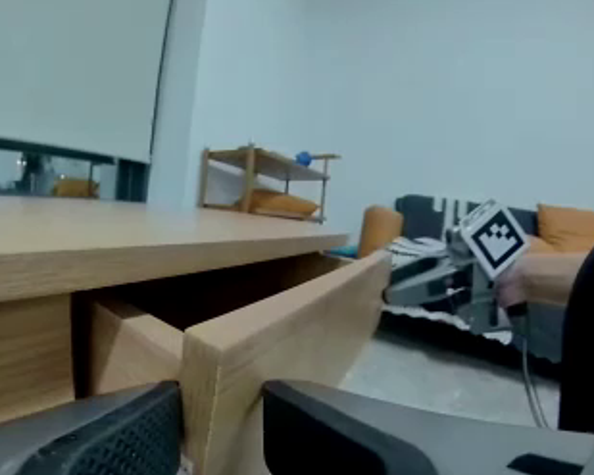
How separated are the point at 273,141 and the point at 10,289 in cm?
165.9

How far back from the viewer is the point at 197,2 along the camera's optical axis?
3.375ft

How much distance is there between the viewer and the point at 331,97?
1878 mm

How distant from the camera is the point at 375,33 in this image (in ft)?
5.71

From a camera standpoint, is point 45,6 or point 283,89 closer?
point 45,6

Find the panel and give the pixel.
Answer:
(283, 325)

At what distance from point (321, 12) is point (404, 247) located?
5.833 ft

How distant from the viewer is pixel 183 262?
135mm

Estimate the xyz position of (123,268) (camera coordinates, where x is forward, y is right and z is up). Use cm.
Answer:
(11.0, -7.4, -1.4)

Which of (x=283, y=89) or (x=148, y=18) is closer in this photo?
(x=148, y=18)

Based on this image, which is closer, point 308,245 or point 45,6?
point 308,245

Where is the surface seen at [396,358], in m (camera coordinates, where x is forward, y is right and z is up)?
(1.062, 0.386, -0.444)

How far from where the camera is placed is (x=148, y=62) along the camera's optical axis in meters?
1.03

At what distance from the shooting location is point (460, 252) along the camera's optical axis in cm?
37.6

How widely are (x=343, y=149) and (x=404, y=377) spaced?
139.7 cm

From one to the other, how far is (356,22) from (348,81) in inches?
17.81

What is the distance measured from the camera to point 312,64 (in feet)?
6.29

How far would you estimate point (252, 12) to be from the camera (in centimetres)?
128.5
